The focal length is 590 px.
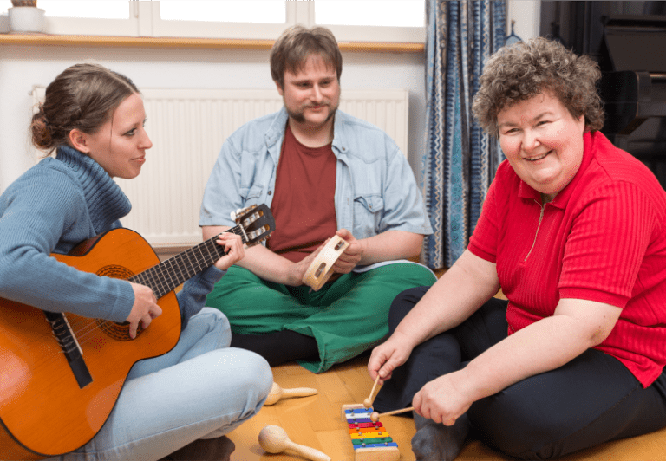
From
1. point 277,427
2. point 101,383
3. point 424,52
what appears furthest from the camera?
point 424,52

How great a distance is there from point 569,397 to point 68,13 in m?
2.63

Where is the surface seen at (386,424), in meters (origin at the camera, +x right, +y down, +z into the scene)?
(0.13, 0.46, 1.39)

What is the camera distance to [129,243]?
1.24 m

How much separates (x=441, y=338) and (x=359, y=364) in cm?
48

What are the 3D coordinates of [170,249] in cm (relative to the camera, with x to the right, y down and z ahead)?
(-80, 10, 291)

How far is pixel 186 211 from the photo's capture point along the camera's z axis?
281 cm

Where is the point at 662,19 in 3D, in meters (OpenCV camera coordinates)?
(1.39, -0.89, 2.48)

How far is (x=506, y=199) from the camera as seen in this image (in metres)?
1.36

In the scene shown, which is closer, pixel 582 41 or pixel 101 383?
pixel 101 383

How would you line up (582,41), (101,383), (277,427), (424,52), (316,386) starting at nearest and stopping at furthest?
(101,383) < (277,427) < (316,386) < (582,41) < (424,52)

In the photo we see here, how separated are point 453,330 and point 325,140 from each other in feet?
2.92

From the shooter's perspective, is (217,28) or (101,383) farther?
(217,28)

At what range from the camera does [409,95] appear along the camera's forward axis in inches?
121

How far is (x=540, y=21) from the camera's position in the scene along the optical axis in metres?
2.90

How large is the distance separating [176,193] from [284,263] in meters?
1.13

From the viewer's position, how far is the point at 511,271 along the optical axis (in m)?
1.29

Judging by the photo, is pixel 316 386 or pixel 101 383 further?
pixel 316 386

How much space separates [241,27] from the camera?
283cm

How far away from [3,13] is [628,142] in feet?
8.96

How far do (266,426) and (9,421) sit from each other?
21.5 inches

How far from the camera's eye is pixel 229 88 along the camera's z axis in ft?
9.11

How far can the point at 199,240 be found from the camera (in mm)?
2848
